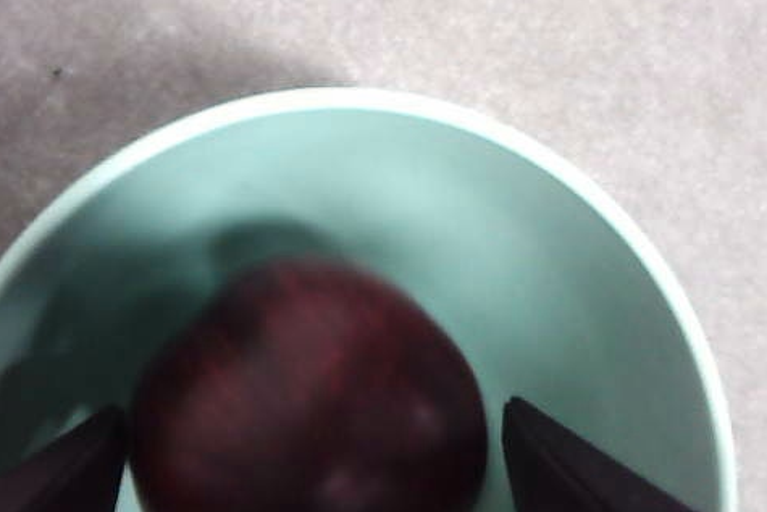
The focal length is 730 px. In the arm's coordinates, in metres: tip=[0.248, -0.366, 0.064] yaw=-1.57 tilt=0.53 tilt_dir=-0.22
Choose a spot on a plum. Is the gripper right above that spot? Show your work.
Plum: pixel (315, 448)
Going straight down, the gripper lands at: (323, 422)
Error right in the picture: about -0.004 m
Error up in the picture: about -0.001 m
Picture right, in the arm's axes = (cos(yaw), sin(yaw)) = (cos(-1.57), sin(-1.57)) = (0.001, -1.000)
Picture up, in the arm's axes = (-sin(yaw), cos(yaw)) = (1.000, 0.001)
Move = error right * picture right + error up * picture up = -0.004 * (0.001, -1.000) + (-0.001) * (1.000, 0.001) = (-0.001, 0.004) m
New position = tip + move = (0.248, -0.366) + (-0.001, 0.004) = (0.247, -0.362) m
Distance to move = sqrt((-0.001)^2 + 0.004^2) = 0.004 m
Lined up (within 0.02 m)? 0.004 < 0.02, so yes
